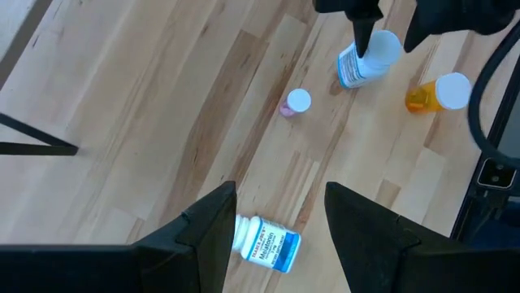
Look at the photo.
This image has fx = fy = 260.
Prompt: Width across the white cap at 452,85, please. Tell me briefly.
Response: Probably around 4.3 centimetres.

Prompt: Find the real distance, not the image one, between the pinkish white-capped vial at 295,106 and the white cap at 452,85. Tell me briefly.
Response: Just about 20.0 centimetres.

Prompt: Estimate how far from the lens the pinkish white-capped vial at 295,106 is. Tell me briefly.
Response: Around 29.6 centimetres.

